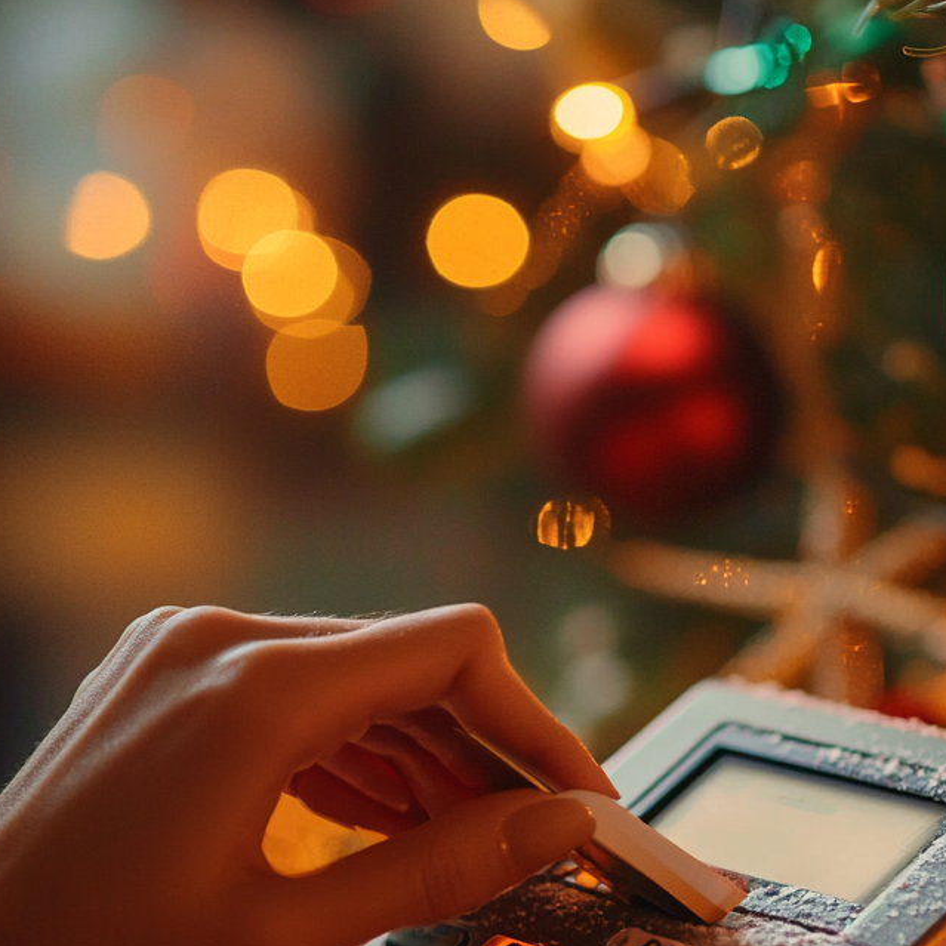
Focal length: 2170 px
For my lab report, what is the width of the glittery red bauble located at (650,401) (cm)?
Answer:
6.3 cm
Length of the blank display screen located at (798,828) (longest side) (cm)?
Answer:
4.8 cm
Next: the blank display screen located at (798,828) or the glittery red bauble located at (650,401), which is closer to the camera?
Answer:
the blank display screen
